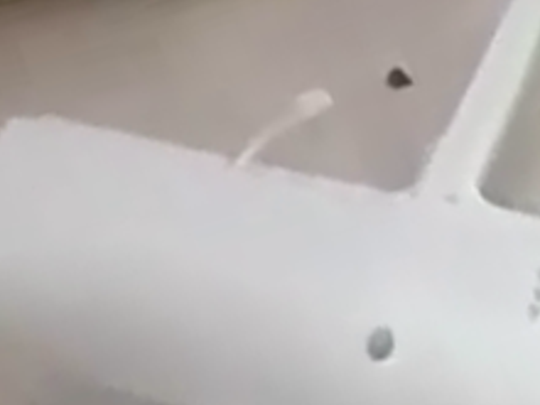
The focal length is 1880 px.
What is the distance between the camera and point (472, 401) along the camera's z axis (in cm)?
45.0

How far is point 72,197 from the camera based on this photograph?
476mm

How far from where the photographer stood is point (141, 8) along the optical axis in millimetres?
715

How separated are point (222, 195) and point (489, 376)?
3.55 inches

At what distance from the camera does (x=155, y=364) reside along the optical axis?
0.484 m

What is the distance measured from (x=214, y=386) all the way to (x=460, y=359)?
0.068m

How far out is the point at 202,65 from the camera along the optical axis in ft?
2.330

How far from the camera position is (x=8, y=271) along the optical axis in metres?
0.472

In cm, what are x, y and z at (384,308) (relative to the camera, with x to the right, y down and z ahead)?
(2.7, 2.5, 45.7)

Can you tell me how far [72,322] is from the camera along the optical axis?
48.0 cm

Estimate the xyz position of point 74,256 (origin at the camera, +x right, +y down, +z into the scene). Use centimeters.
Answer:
(-4.9, 1.4, 47.0)

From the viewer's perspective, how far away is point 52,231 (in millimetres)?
471

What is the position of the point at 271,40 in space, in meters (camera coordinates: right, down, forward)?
(0.000, -0.062, 0.719)

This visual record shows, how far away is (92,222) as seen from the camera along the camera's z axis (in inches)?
18.51
